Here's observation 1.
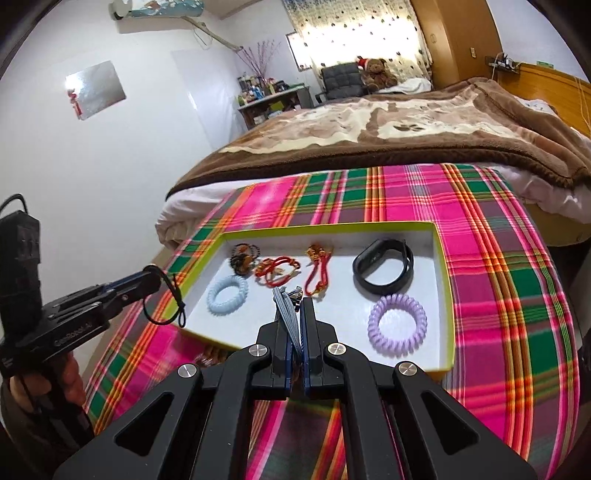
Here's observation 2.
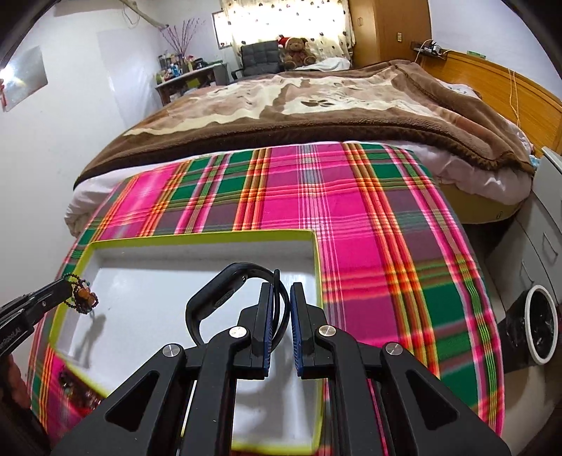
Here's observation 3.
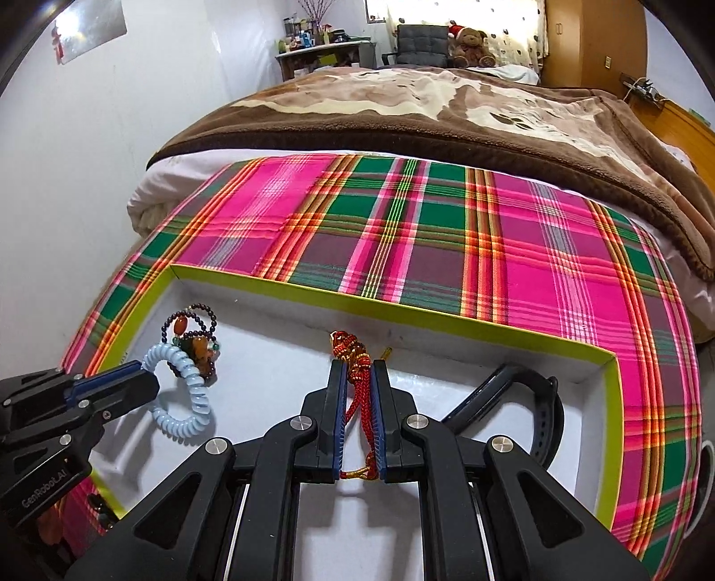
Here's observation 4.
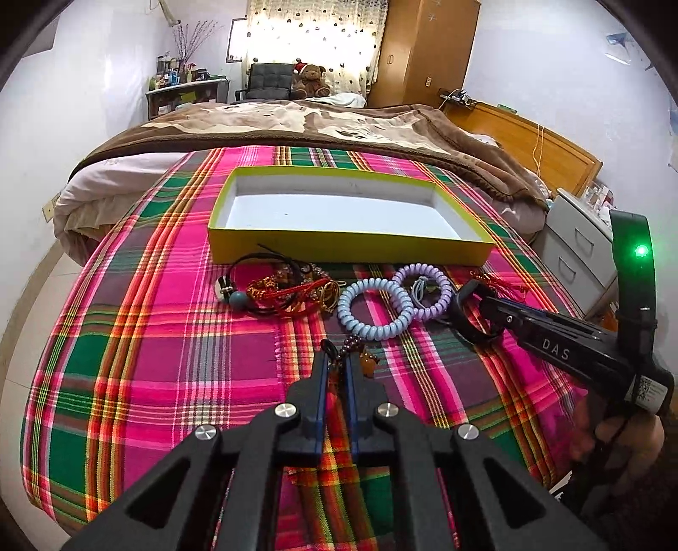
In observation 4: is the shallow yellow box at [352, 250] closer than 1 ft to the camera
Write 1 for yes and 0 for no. 1
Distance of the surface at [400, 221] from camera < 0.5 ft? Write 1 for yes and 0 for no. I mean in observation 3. 0
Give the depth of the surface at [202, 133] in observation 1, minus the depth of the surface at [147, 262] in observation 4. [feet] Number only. 5.1
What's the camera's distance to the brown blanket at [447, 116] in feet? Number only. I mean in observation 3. 1.6
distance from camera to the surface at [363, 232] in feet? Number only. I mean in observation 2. 0.6
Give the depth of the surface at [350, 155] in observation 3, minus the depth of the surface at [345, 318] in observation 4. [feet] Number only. 0.4
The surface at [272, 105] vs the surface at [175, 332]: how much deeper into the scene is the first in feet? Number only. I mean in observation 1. 6.5
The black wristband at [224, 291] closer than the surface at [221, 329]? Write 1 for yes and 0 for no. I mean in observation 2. 1
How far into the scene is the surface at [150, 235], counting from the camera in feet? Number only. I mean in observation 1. 4.5
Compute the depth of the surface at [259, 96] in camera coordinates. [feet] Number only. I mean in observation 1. 7.0
